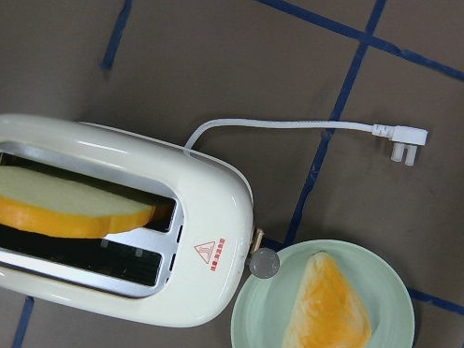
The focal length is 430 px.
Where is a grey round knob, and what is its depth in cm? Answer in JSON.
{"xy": [265, 263], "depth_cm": 33.8}
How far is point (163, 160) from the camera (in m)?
0.308
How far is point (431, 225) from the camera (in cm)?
47.7
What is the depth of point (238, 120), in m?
0.452
